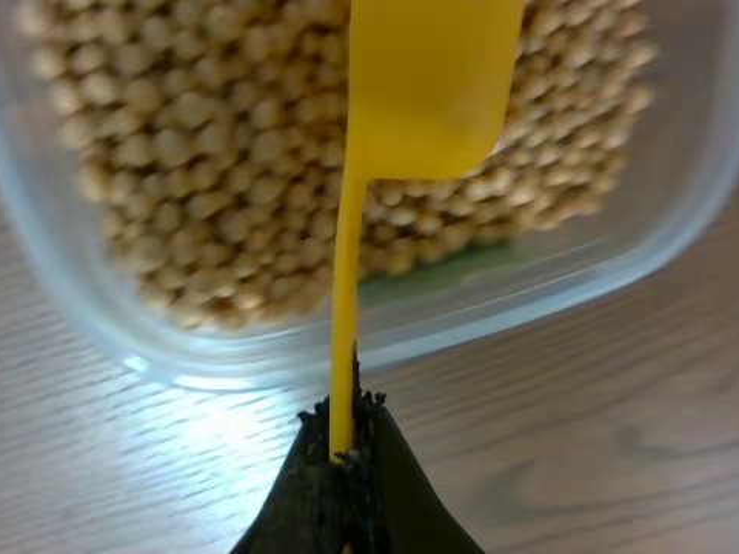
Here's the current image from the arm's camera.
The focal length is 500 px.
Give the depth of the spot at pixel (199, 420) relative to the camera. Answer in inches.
7.5 in
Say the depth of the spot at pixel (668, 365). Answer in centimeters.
24.7 cm
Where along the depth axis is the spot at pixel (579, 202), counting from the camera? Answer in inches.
5.5 in
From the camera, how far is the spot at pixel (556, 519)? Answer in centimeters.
26.4 cm
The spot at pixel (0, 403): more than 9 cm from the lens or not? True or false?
true
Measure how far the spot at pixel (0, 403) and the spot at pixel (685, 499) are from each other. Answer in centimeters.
33.4 cm
